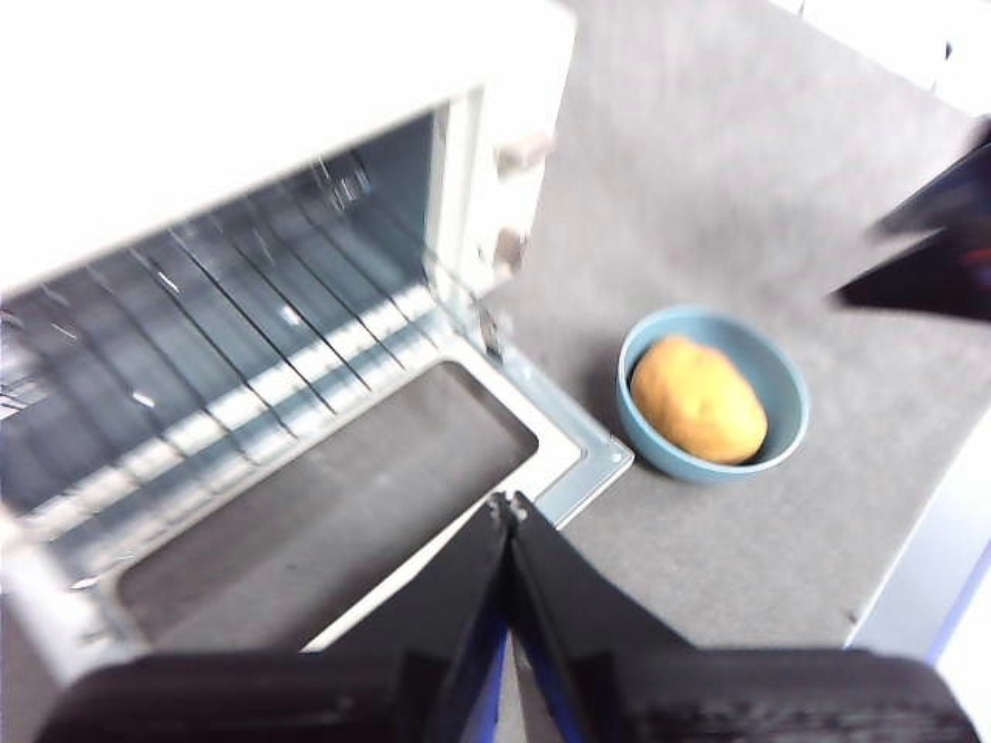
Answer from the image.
- Would the gripper still be short of the blue bowl at x=771, y=375 after advancing 10 cm in the direction it points?
a. No
b. Yes
- b
- What's the spacing between the jaw tips and the oval tan-orange potato at x=689, y=390?
a. 21.1 cm
b. 33.0 cm
c. 13.5 cm
d. 51.6 cm
- b
- What direction, left or right, puts the gripper in line with the blue bowl at x=771, y=375?
a. left
b. right
- b
